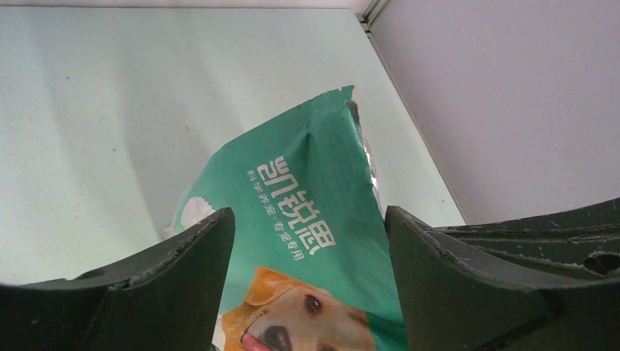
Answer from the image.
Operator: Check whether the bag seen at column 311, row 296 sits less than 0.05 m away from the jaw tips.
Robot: no
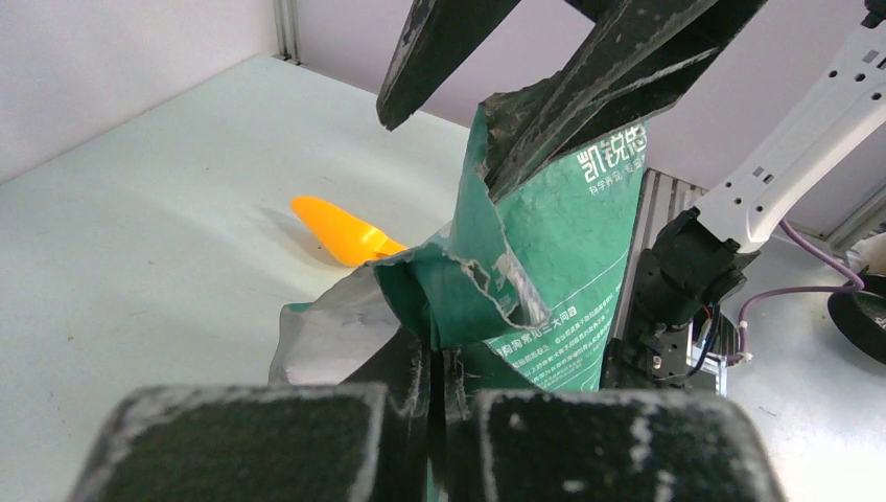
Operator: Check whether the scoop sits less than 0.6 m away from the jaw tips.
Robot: yes
